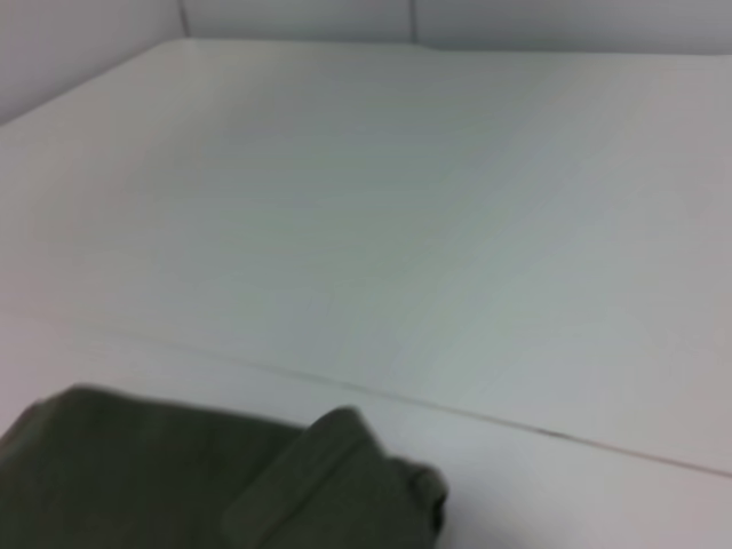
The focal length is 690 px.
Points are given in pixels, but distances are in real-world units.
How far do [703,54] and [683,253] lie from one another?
1.332ft

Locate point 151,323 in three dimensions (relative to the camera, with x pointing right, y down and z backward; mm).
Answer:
(-145, 30, -459)

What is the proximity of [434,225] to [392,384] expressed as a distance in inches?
6.81

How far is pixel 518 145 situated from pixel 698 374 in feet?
1.005

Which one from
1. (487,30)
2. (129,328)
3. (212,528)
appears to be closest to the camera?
(212,528)

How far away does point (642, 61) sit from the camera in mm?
759

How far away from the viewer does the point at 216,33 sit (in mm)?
1046

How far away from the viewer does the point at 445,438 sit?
0.348 meters

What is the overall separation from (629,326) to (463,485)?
15.0 centimetres

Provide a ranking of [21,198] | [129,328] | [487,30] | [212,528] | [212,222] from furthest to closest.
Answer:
[487,30] → [21,198] → [212,222] → [129,328] → [212,528]

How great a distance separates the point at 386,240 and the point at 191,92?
446 mm

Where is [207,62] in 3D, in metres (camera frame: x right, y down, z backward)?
(-0.222, -0.291, -0.940)

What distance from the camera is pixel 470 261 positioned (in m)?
0.477

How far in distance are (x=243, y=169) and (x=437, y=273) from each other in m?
0.258

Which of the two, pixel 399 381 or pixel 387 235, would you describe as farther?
pixel 387 235

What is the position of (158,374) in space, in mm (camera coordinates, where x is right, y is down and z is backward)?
(-127, 58, -415)

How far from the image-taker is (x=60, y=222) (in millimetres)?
596

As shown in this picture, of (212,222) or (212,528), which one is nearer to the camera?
(212,528)

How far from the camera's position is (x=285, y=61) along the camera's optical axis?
0.907m

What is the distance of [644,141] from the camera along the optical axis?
1.963 ft

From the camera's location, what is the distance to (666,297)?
42.1 centimetres

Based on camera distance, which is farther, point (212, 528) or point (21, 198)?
point (21, 198)

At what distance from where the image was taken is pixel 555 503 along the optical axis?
310 millimetres
